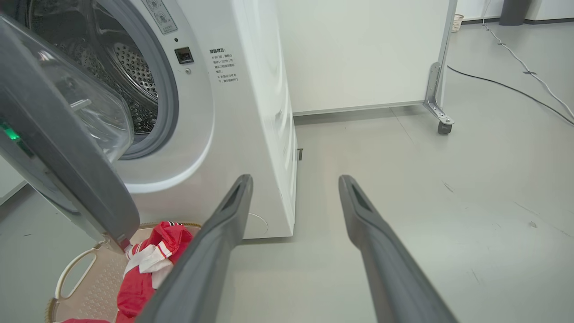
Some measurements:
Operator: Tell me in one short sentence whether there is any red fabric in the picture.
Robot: Yes, there is some red fabric in the picture.
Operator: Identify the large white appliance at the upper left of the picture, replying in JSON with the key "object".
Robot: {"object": "washing machine"}
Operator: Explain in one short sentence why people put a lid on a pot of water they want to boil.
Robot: A lid traps heat so the water boils faster.
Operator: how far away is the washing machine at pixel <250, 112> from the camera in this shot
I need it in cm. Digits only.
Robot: 34.6
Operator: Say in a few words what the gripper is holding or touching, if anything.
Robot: Nothing, it's empty
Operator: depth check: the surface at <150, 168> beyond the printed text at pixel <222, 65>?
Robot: yes
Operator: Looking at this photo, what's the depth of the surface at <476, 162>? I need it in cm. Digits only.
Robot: 70.6
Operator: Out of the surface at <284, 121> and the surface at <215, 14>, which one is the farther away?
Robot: surface at <284, 121>
